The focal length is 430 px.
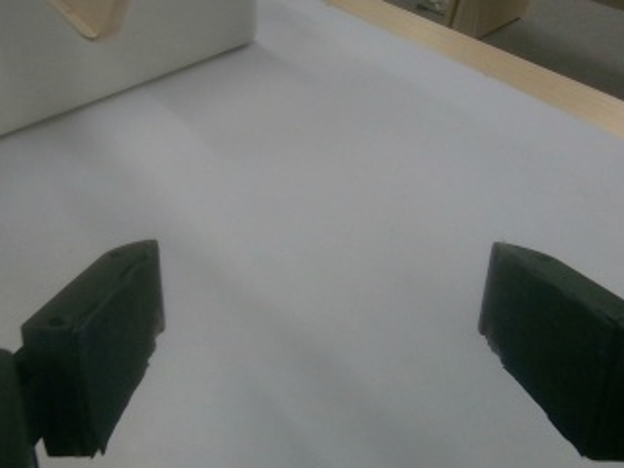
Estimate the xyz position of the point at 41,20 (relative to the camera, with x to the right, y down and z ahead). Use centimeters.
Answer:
(-17.9, -14.2, 26.8)

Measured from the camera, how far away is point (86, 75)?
309 mm

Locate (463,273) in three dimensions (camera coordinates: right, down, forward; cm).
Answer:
(8.4, 2.2, 24.2)

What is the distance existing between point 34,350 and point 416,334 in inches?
7.25

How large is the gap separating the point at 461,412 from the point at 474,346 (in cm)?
3.5

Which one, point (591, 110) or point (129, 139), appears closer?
point (129, 139)

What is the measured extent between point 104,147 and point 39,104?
0.197ft

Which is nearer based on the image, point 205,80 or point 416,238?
point 416,238

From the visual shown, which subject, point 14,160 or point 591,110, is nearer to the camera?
point 14,160

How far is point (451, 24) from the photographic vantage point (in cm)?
170.9

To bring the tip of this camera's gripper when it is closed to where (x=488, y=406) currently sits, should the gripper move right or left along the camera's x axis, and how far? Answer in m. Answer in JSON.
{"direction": "right", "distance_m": 0.078}

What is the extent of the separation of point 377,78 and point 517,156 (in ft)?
0.439

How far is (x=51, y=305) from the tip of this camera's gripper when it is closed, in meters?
0.064

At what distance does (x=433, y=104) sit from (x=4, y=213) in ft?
1.050

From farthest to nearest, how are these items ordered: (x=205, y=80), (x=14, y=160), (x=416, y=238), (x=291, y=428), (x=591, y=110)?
(x=591, y=110)
(x=205, y=80)
(x=14, y=160)
(x=416, y=238)
(x=291, y=428)

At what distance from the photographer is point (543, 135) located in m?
0.327

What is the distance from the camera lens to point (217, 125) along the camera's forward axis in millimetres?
318

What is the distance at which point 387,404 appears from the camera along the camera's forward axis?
194mm

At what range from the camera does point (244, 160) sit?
0.966 feet

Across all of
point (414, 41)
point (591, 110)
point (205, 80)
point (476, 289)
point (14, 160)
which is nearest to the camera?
point (476, 289)

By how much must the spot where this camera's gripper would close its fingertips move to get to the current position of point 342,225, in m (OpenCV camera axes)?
(0.017, -0.012, 0.148)

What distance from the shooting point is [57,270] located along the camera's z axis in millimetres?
230

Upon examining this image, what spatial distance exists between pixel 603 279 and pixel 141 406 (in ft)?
0.819

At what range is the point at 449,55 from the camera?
0.440 metres

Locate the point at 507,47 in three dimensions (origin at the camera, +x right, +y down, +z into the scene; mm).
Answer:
(837, -800, 1866)

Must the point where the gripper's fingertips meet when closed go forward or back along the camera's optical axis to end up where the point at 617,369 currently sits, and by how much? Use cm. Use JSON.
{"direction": "back", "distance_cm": 5.5}

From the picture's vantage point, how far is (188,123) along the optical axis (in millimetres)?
318
